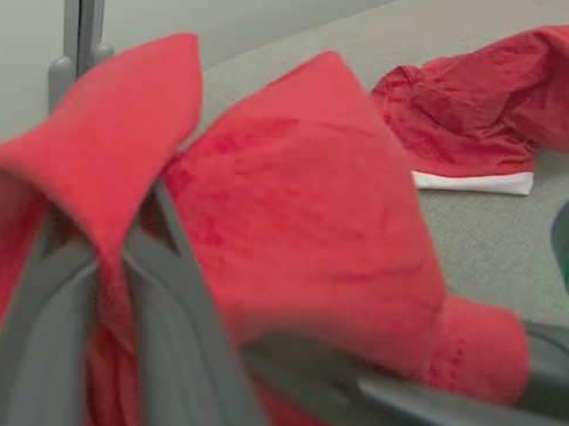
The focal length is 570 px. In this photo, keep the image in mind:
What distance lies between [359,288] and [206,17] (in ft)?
3.02

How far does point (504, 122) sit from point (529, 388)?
0.40m

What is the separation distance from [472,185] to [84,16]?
0.54m

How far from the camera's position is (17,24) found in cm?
64.6

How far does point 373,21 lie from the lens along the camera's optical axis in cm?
74.3

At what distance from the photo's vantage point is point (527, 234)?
1.499 feet

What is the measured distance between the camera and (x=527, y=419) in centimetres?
10.7

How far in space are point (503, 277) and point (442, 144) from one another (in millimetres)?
114

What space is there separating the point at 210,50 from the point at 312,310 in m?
0.96

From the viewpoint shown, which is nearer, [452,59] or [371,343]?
[371,343]

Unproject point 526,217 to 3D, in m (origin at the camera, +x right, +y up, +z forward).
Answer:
(0.168, 0.000, 0.468)

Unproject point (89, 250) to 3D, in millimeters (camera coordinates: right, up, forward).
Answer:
(-27, -6, 78)

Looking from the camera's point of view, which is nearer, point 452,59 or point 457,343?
point 457,343

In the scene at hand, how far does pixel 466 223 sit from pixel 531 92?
0.11 m

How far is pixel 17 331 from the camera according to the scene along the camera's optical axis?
0.07m

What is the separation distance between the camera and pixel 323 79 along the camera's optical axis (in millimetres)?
136

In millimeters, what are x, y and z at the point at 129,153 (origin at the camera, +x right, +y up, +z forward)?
(-26, 10, 95)

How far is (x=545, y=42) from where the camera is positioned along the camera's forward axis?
445 mm

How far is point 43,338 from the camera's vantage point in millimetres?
65

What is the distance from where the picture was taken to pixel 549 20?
808mm
